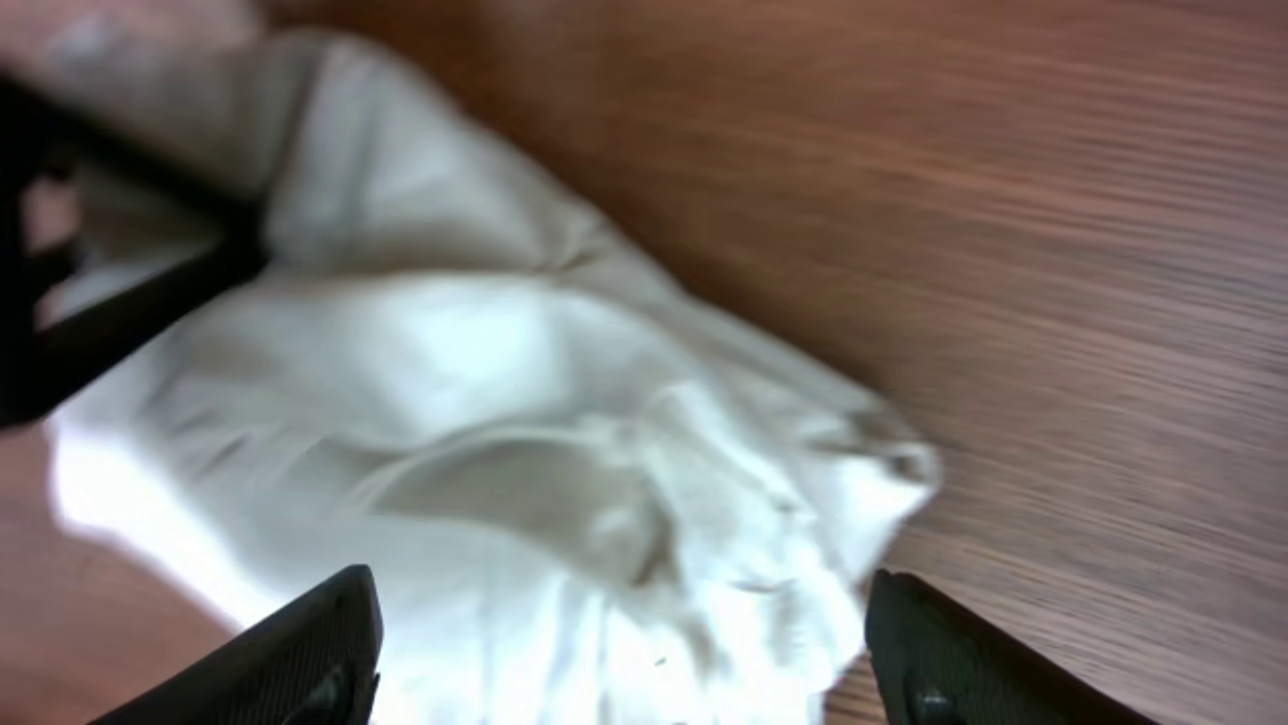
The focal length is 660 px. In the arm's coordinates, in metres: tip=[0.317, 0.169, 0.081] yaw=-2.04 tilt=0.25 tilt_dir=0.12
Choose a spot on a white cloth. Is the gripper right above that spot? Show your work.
White cloth: at (463, 411)
Where the gripper would land: (676, 450)
Gap right in the picture ≈ -0.053 m
Gap up in the picture ≈ 0.007 m
Picture right, in the arm's axes = (cos(yaw), sin(yaw)) = (cos(-2.04), sin(-2.04)) = (-0.452, -0.892)
Picture up, in the arm's axes = (-sin(yaw), cos(yaw)) = (0.892, -0.452)
Move = gap right × picture right + gap up × picture up = -0.053 × (-0.452, -0.892) + 0.007 × (0.892, -0.452) = (0.030, 0.044) m
New position = tip + move = (0.317, 0.169) + (0.030, 0.044) = (0.347, 0.213) m
Distance to move = √(0.030² + 0.044²) = 0.053 m
Lined up (within 0.02 m)? 0.053 ≥ 0.02, so no
